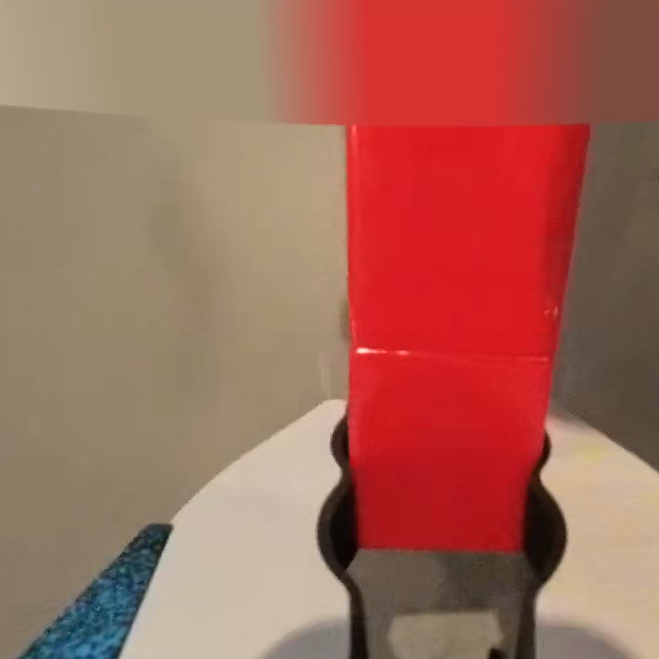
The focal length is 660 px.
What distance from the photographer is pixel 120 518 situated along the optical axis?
0.231 metres

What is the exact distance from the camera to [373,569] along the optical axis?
182 mm

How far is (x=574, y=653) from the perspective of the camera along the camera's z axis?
0.065 metres

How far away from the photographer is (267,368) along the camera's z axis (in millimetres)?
222

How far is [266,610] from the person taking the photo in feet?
0.254

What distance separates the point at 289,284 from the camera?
0.229m

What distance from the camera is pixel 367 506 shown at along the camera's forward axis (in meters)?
0.107
